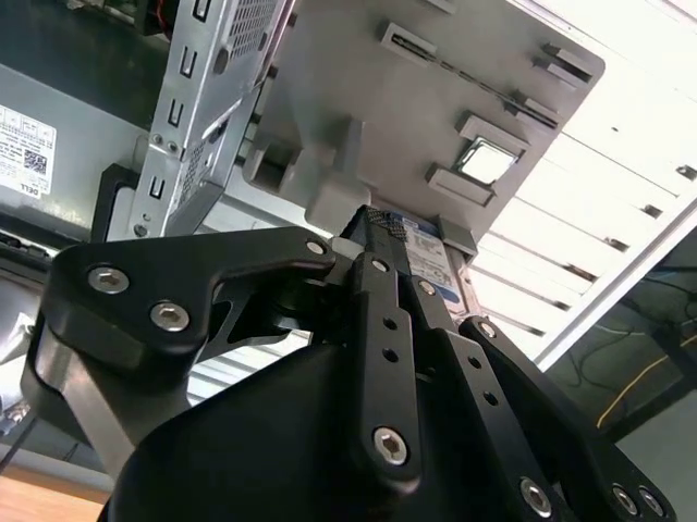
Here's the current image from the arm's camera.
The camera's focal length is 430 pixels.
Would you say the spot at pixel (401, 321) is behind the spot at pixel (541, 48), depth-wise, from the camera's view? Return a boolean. False
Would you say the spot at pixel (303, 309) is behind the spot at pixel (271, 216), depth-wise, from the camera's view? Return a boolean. False
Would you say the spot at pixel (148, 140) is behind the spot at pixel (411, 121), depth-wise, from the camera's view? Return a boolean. False
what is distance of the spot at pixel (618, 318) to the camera Roughly 1452mm from the viewpoint.
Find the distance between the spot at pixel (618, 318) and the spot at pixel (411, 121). I'd say 1446mm.
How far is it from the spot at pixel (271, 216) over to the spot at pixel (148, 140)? Estimated: 201mm.
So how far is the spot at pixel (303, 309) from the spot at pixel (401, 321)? Roughly 27mm in a straight line.
